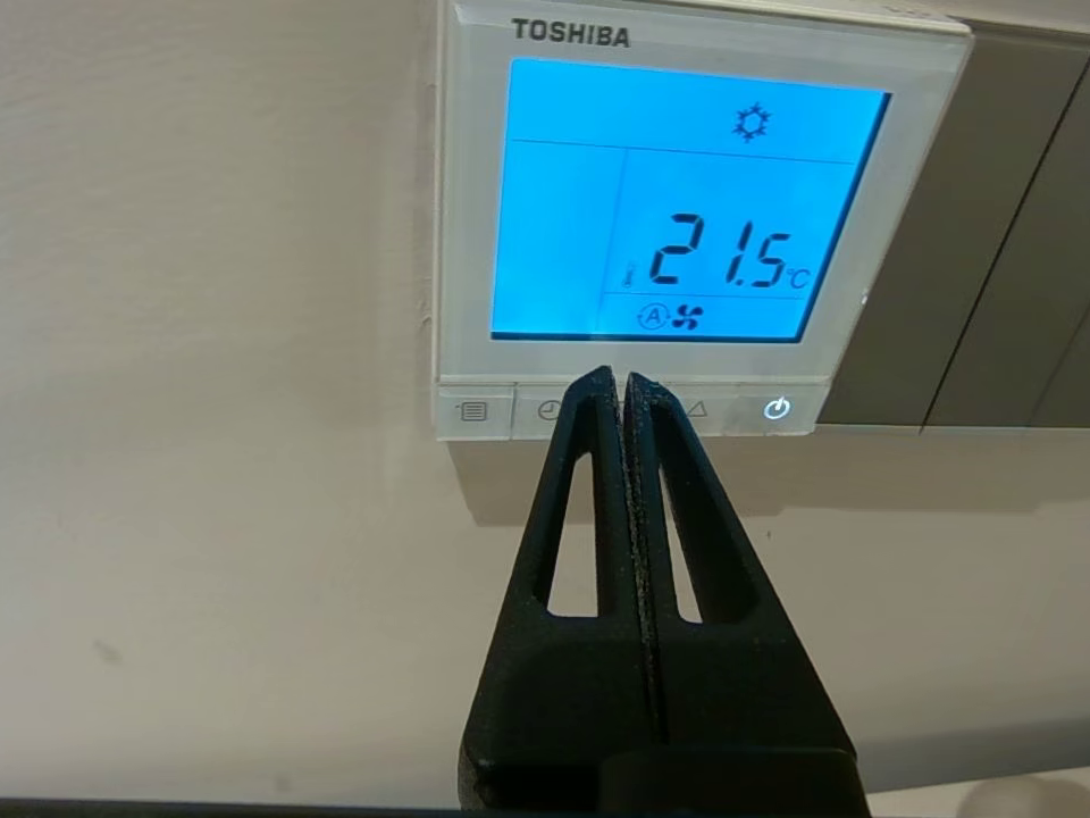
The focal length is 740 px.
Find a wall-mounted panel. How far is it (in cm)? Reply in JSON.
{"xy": [677, 41], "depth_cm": 11.3}
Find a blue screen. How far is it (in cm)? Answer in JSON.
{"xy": [684, 206], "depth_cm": 13.1}
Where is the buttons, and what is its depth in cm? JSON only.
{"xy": [472, 410], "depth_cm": 14.9}
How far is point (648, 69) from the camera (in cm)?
11.5
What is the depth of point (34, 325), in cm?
14.4
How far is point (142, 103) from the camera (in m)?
0.123
